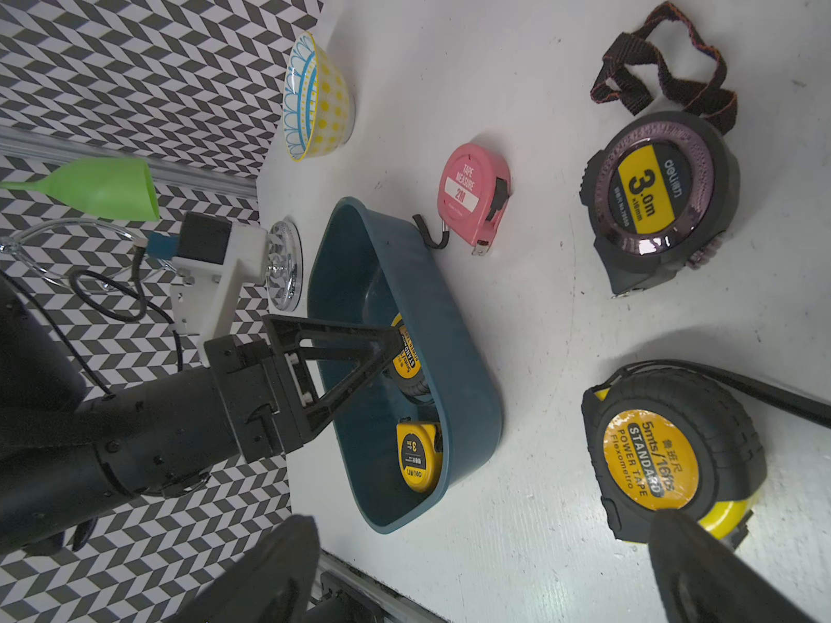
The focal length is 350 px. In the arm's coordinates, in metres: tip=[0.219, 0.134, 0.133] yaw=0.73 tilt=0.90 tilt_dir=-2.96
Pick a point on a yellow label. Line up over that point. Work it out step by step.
Yellow label: pixel (651, 459)
Going straight down, the gripper lands at: (616, 439)
Error right in the picture ≈ 0.015 m
Error up in the picture ≈ -0.004 m
Picture right, in the arm's axes = (cos(yaw), sin(yaw)) = (cos(0.73), sin(0.73)) = (0.745, 0.667)
Picture up, in the arm's axes = (-sin(yaw), cos(yaw)) = (-0.667, 0.745)
Move = error right · picture right + error up · picture up = 0.015 · (0.745, 0.667) + (-0.004) · (-0.667, 0.745) = (0.014, 0.007) m
New position = tip + move = (0.219, 0.134) + (0.014, 0.007) = (0.233, 0.141) m
Distance to move = √(0.014² + 0.007²) = 0.016 m
Already lined up (within 0.02 m)? 0.016 < 0.02, so yes
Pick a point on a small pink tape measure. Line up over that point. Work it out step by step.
Small pink tape measure: pixel (474, 185)
Going straight down, the gripper lands at: (616, 439)
Error right in the picture ≈ -0.099 m
Error up in the picture ≈ 0.130 m
Picture right, in the arm's axes = (cos(yaw), sin(yaw)) = (cos(0.73), sin(0.73)) = (0.745, 0.667)
Picture up, in the arm's axes = (-sin(yaw), cos(yaw)) = (-0.667, 0.745)
Move = error right · picture right + error up · picture up = -0.099 · (0.745, 0.667) + 0.130 · (-0.667, 0.745) = (-0.160, 0.031) m
New position = tip + move = (0.219, 0.134) + (-0.160, 0.031) = (0.059, 0.165) m
Distance to move = √((-0.160)² + 0.031²) = 0.163 m
Already lined up (within 0.02 m)? 0.163 ≥ 0.02, so no
